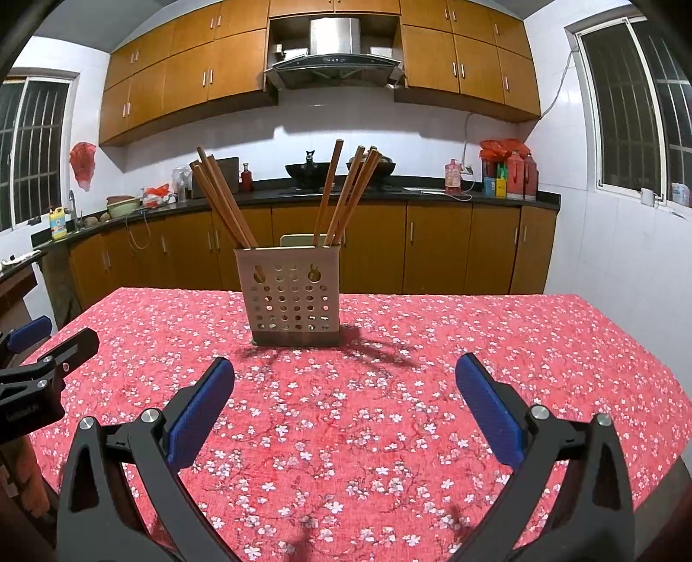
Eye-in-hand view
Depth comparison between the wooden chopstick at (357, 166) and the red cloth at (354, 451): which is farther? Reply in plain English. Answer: I'd go with the wooden chopstick.
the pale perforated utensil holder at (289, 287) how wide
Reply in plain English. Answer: Around 12.8 cm, I'd say.
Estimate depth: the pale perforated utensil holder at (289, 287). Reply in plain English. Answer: The camera is 33.5 cm from the pale perforated utensil holder at (289, 287).
